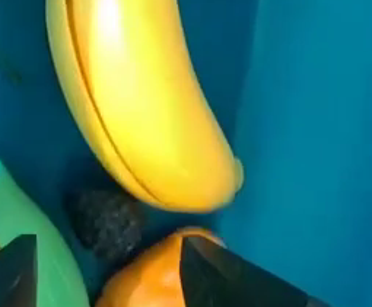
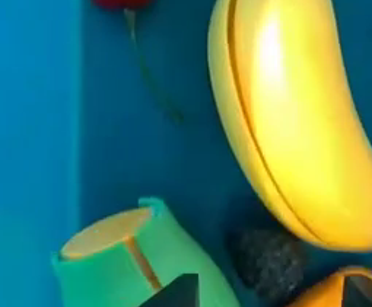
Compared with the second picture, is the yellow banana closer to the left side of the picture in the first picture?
yes
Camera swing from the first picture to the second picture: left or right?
left
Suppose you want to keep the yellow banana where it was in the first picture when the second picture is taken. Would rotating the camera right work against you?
no
